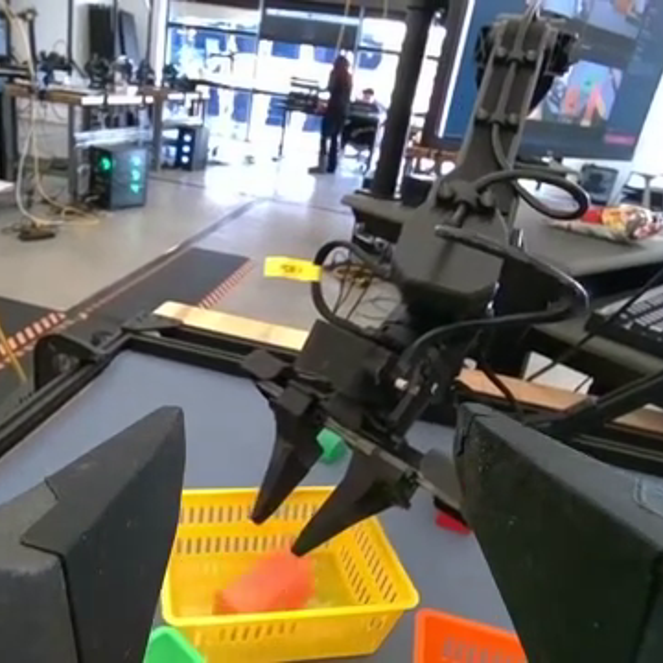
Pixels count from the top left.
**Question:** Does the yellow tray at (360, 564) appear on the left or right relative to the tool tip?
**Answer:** right

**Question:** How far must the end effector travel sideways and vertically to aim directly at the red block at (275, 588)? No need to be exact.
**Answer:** left: 0 cm, down: 23 cm

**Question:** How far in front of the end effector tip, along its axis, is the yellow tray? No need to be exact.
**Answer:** approximately 24 cm

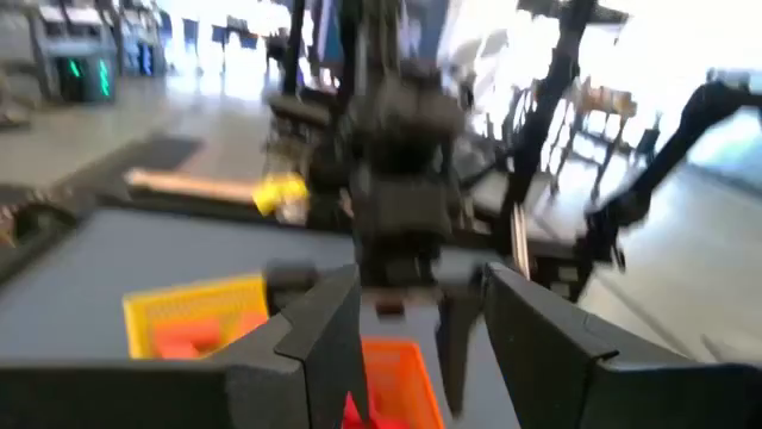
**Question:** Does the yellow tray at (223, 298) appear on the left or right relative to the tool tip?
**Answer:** left

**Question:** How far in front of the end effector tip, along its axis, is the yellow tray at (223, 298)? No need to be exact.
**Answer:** approximately 28 cm

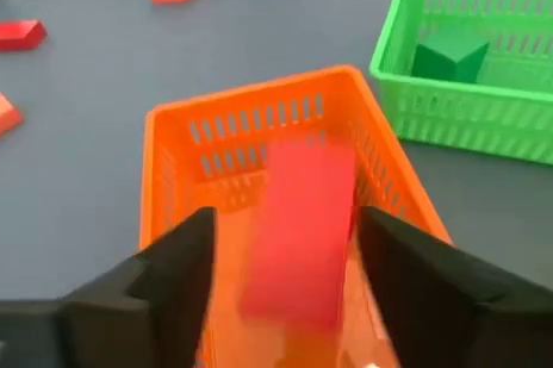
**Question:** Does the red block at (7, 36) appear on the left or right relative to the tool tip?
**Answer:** left

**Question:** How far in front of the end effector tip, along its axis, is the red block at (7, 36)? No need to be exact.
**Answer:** approximately 31 cm

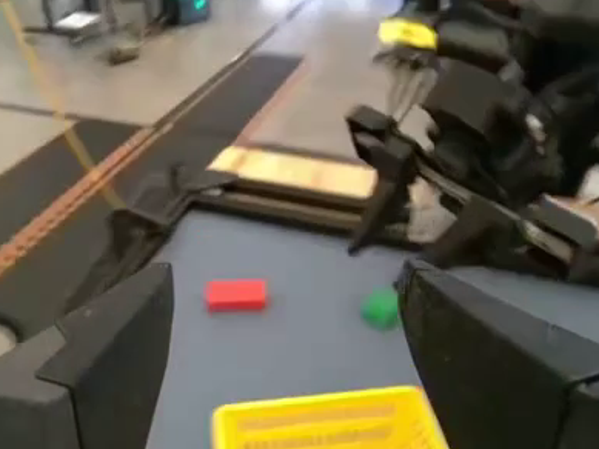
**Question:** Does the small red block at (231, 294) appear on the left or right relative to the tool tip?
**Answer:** left

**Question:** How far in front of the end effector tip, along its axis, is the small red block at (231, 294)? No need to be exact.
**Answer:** approximately 36 cm

